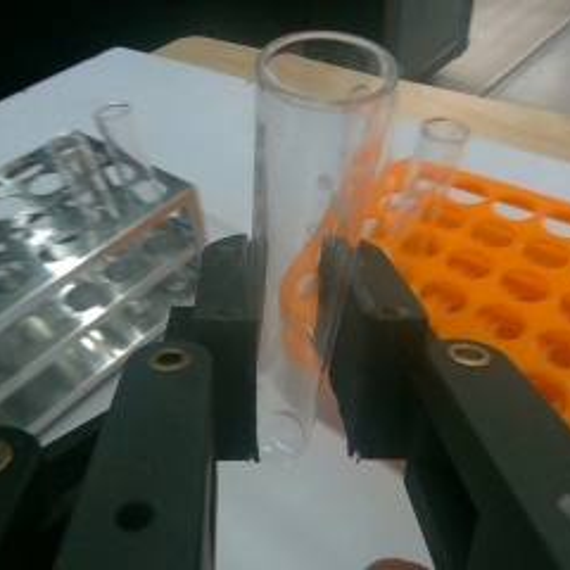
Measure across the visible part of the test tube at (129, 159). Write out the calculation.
Physical size ≈ 4.3 cm
Endpoints: (109, 106), (147, 203)
Size in the image = sqrt((147 - 109)^2 + (203 - 106)^2) = 104 px
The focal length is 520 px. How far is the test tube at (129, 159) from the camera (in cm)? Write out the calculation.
Distance = focal length * physical size / size in the image = 520 * 4.3 / 104 = 21.5 cm
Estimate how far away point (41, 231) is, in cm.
22.2
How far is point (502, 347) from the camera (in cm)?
18.2
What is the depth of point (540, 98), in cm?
170.0
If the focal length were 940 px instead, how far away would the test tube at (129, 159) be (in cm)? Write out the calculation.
Distance = focal length * physical size / size in the image = 940 * 4.3 / 104 = 38.9 cm
